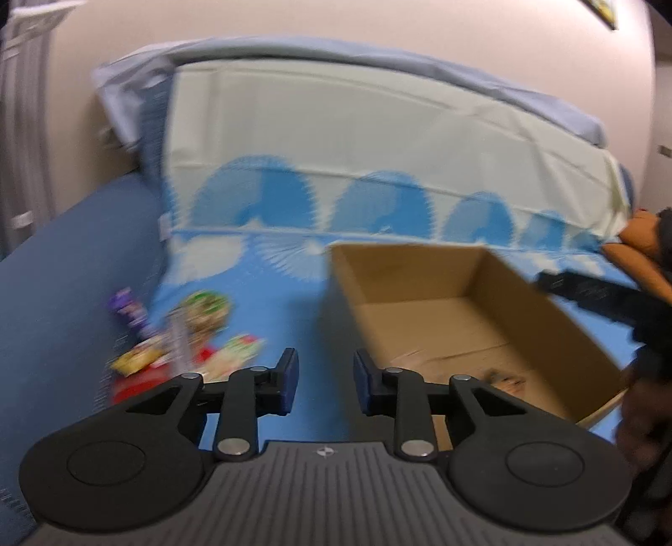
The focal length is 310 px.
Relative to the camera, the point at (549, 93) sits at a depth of 31.5in.
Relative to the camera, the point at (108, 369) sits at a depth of 11.6in.
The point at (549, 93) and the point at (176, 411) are 53.8in apart.
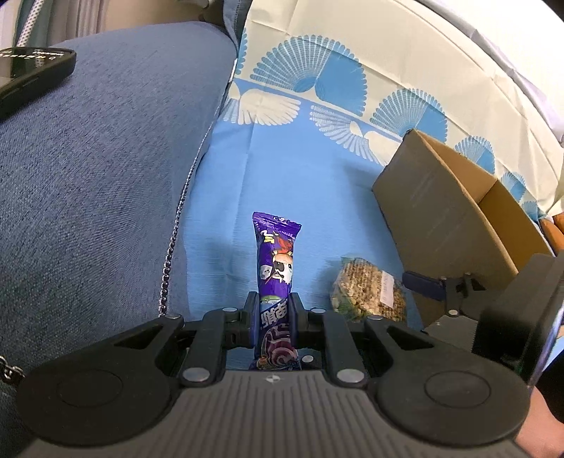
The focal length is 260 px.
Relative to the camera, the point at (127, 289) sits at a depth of 4.4in.
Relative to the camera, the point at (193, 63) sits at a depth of 8.5in.
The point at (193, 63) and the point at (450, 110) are 28.6in apart.
